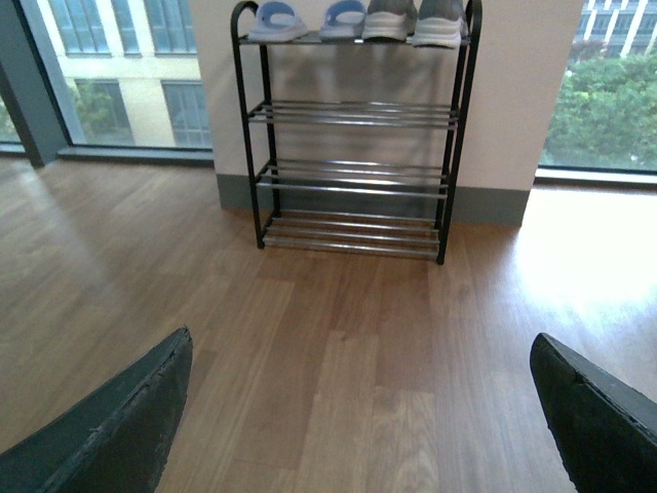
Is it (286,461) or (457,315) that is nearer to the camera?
(286,461)

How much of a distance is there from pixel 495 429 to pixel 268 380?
16.16 inches

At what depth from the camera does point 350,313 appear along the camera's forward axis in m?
0.925

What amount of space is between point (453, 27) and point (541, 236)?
0.686 metres

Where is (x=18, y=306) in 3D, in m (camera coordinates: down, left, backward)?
(0.137, 0.768, -1.004)

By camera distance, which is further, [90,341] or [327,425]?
[90,341]

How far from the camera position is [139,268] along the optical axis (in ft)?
3.618

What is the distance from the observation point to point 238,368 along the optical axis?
0.812m

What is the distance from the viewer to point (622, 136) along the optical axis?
1350 mm

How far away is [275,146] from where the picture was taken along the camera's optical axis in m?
1.195

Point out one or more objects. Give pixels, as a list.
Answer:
- shoe rack [353, 112]

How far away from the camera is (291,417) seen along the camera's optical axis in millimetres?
715

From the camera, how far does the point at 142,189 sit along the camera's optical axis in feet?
4.939

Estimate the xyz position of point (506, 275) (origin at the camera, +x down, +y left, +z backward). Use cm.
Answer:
(6.1, -44.8, -102.7)

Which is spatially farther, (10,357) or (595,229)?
(595,229)

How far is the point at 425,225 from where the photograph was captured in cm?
123.1

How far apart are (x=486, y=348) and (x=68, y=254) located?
1.147m

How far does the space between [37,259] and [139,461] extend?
1353mm
